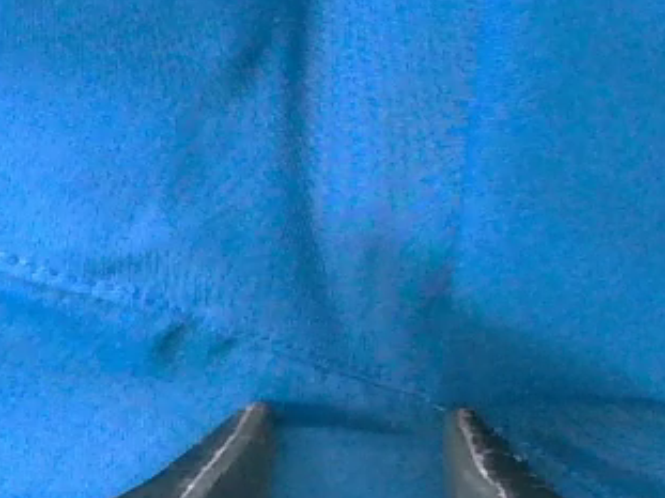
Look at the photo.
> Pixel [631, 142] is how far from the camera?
Approximately 142 mm
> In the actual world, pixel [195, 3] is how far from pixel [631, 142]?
Approximately 88 mm
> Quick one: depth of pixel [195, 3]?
Approximately 171 mm
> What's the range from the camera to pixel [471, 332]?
Approximately 145 mm
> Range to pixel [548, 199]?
Approximately 144 mm
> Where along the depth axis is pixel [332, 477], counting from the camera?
Approximately 144 mm
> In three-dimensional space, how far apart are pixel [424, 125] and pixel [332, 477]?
Approximately 65 mm
